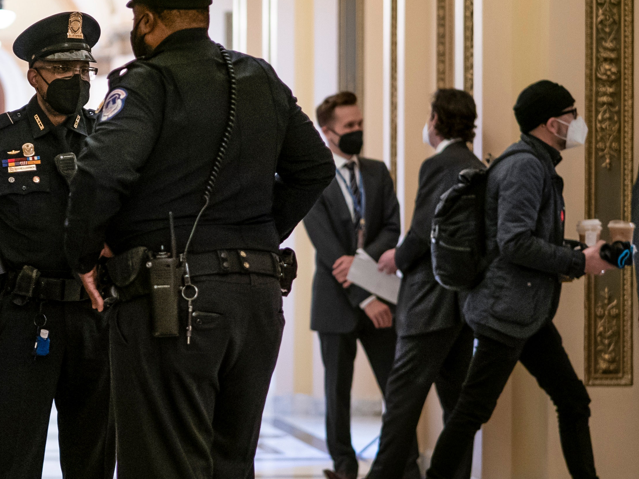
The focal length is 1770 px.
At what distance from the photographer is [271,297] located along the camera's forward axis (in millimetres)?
3928

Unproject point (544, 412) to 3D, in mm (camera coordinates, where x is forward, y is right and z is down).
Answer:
(6933, 856, 667)

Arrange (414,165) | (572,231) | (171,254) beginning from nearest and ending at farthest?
(171,254), (572,231), (414,165)

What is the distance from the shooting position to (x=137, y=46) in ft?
13.0

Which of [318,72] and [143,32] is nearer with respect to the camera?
[143,32]

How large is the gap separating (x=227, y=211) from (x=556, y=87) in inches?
91.0

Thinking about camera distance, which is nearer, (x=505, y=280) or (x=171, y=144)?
(x=171, y=144)

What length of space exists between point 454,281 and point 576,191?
121cm

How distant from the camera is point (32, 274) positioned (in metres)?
4.40

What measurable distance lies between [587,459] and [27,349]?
2375mm

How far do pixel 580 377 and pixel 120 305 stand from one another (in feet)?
11.6

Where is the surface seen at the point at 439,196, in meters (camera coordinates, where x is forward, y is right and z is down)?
(6.37, 0.42, -0.15)

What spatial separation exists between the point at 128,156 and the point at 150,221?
0.18 meters

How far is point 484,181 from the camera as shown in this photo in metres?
6.03

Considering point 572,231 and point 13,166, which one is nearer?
point 13,166

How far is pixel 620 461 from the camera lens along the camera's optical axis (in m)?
7.04

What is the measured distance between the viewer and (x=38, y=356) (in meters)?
4.45

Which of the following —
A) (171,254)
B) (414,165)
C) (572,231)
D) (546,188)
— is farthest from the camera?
(414,165)

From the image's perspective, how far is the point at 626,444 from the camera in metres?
7.05

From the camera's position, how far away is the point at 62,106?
4.44 meters

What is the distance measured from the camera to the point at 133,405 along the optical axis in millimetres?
3819

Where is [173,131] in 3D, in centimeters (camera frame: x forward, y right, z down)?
(382, -31, -23)

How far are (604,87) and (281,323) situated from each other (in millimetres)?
3352
